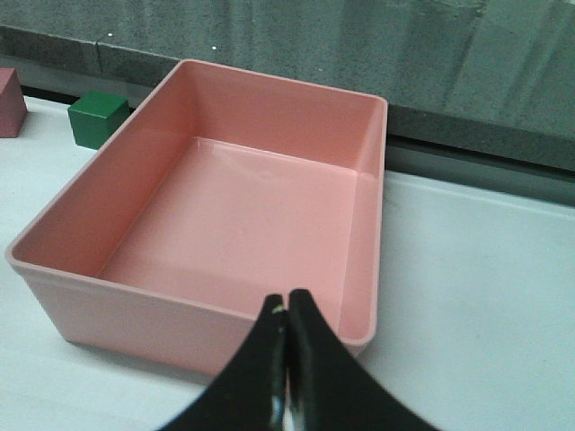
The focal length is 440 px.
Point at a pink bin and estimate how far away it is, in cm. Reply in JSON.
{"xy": [232, 193], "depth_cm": 49.7}
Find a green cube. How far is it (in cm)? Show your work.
Position in the image: (99, 112)
Edge pixels: (74, 138), (114, 95)
Size in the image = sqrt((114 - 74)**2 + (138 - 95)**2) = 59 px
Physical size ~ 6.9 cm
Depth = focal length * physical size / size in the image = 440 * 6.9 / 59 = 51.5 cm
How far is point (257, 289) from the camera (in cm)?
40.3
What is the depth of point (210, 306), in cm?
27.2
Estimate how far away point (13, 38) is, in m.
0.539
